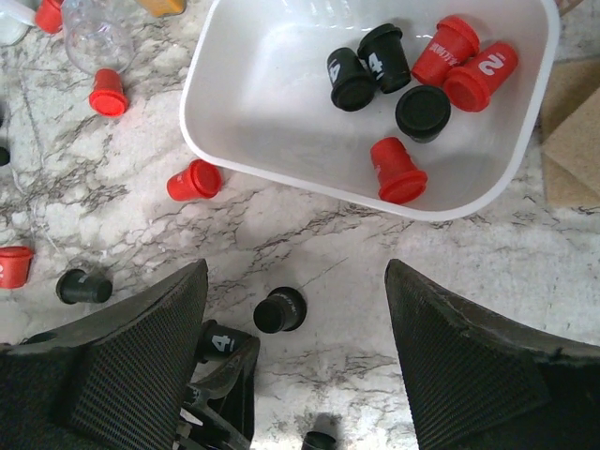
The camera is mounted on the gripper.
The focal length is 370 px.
### Judge whether the spot at pixel (x=74, y=216) lies more than 17 cm away from the camera. Return JSON.
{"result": true}

### The spot at pixel (x=318, y=213) is less than 20 cm from camera, true? Return JSON.
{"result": false}

### Is the spot at pixel (x=469, y=30) more remote from the camera than the spot at pixel (x=50, y=128)? Return JSON.
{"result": false}

### Camera-to-spot at pixel (x=313, y=250) range, in centimeters? Return JSON.
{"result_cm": 31.0}

### camera distance: the spot at pixel (x=262, y=317) less than the spot at pixel (x=162, y=57)? Return JSON.
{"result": true}

